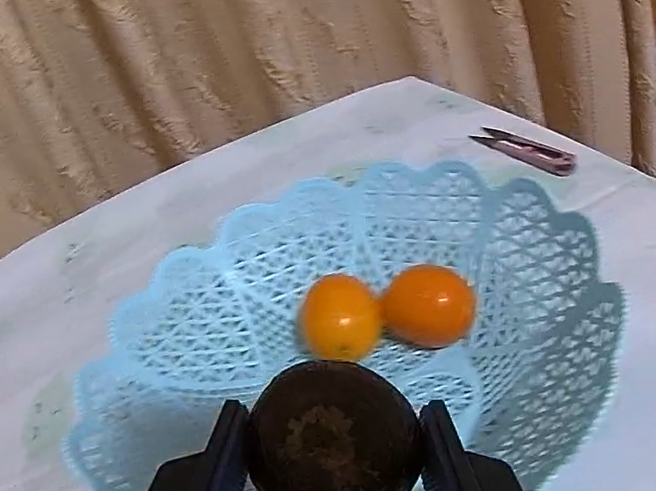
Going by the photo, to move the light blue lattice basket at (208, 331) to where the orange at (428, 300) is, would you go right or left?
right
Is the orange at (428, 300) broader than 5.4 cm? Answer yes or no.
no
